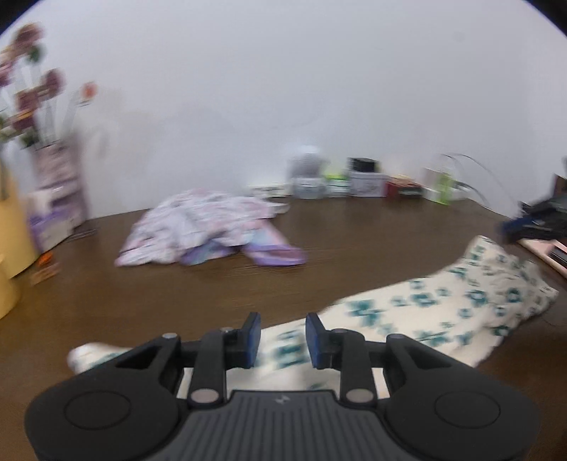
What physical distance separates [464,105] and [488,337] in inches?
33.02

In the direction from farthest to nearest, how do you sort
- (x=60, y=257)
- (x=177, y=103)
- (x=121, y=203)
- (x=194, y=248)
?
(x=121, y=203), (x=177, y=103), (x=60, y=257), (x=194, y=248)

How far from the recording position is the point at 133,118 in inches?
21.18

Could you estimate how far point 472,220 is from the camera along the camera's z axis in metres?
0.521

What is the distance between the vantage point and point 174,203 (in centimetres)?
42.1

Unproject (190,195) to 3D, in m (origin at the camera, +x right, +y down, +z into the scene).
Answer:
(-0.160, -0.103, 0.426)

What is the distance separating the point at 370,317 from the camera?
0.739ft

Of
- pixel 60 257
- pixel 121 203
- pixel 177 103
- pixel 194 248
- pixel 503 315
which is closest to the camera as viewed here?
pixel 503 315

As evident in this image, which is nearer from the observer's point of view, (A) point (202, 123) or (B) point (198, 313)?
(B) point (198, 313)

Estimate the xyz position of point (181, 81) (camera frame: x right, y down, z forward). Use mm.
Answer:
(-255, -438, 520)

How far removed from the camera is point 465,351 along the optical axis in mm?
193

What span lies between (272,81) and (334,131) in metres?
0.212

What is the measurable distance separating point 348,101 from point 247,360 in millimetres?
711

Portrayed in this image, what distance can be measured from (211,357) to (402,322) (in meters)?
0.194

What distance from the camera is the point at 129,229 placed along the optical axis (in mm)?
505

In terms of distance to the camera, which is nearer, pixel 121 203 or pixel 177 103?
pixel 177 103

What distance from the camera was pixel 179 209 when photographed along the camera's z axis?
403mm

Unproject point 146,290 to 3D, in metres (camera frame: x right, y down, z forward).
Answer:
(-0.178, 0.046, 0.310)

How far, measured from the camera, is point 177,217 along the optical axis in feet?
1.288

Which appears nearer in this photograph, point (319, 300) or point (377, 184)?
point (319, 300)

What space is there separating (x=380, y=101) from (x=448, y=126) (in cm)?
27.4

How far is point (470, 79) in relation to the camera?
0.581m

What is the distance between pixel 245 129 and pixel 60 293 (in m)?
0.552
